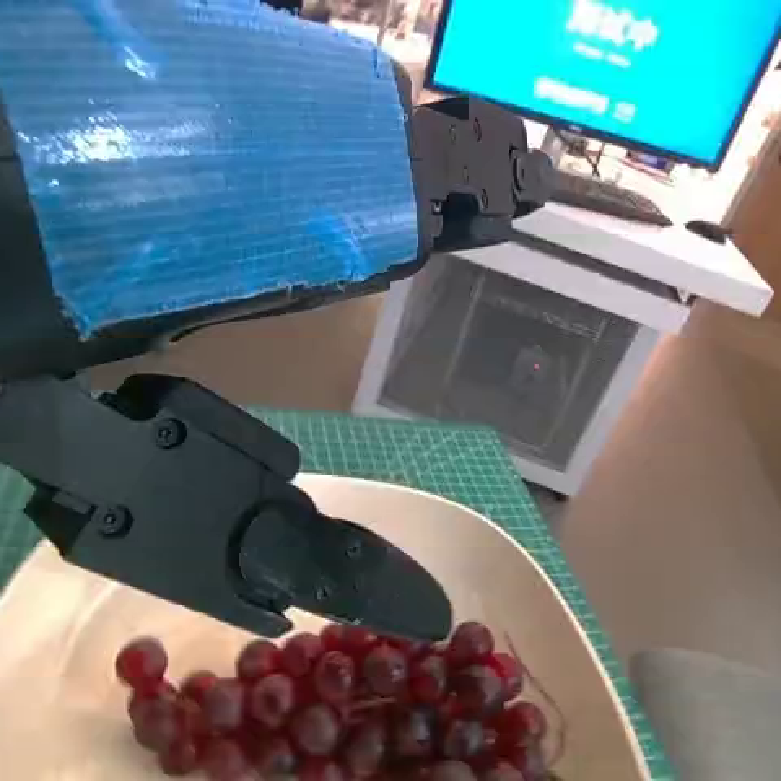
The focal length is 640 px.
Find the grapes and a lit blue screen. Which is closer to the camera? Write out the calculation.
Grapes: pixel (342, 693), depth ≈ 22.9 cm
Lit blue screen: pixel (625, 64), depth ≈ 110.2 cm
Comparison: 22.9 < 110.2
Closer: grapes
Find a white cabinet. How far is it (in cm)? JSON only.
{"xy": [542, 357], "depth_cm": 153.5}
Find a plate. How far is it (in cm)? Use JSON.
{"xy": [493, 555], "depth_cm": 31.6}
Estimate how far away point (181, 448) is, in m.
0.085
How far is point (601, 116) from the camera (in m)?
1.144
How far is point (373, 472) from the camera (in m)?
0.418
